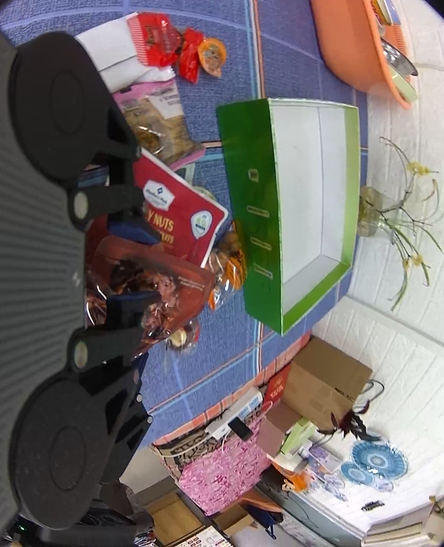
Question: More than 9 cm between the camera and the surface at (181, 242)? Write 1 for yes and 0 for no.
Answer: 1

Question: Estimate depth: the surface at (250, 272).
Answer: Somewhere near 31.1 cm.

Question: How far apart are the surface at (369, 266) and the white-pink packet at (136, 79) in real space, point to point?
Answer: Around 67.0 cm.

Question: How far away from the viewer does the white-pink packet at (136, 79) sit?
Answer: Roughly 14.2 cm from the viewpoint.

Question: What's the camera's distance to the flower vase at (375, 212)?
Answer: 42.8 cm from the camera.

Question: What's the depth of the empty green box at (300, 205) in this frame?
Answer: The depth is 35.9 cm.

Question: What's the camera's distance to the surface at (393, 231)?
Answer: Close to 41.0 cm.

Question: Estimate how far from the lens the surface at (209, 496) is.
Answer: Looks like 106.3 cm.

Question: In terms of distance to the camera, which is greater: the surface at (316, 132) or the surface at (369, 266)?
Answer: The surface at (369, 266) lies farther out.

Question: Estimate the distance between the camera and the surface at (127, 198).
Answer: Roughly 8.5 cm from the viewpoint.

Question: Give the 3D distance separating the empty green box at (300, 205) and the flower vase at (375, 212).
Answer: Straight line: 20.8 cm.

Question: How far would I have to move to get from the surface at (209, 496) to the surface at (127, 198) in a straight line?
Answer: approx 157.7 cm

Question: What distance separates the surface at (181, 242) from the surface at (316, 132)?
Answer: Approximately 28.7 cm.

